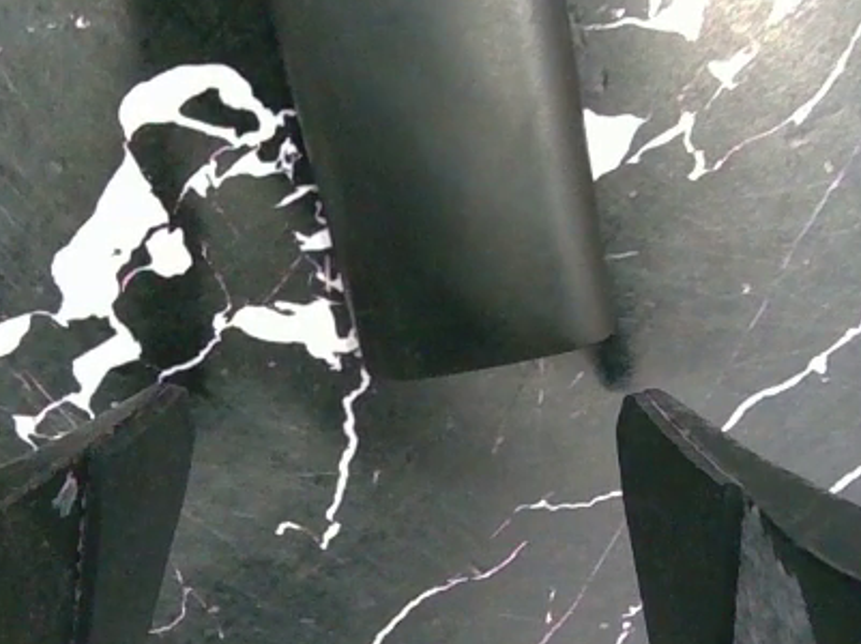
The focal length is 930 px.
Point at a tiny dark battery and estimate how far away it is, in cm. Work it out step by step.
Position in the image: (424, 33)
Edges: (318, 182), (582, 126)
Span in the image = sqrt((582 - 318)^2 + (182 - 126)^2) = 270 px
Real span ≈ 3.8 cm
Depth = focal length * real span / span in the image = 930 * 3.8 / 270 = 13.1 cm
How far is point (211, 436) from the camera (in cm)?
16.2
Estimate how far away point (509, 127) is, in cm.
13.1
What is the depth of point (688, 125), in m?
0.136
